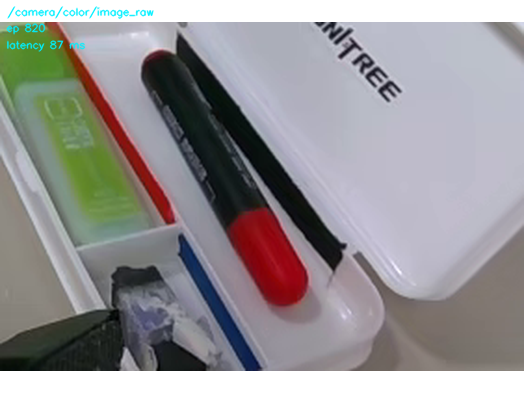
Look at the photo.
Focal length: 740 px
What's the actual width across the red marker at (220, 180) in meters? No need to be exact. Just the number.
0.02
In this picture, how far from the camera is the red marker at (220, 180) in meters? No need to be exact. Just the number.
0.28
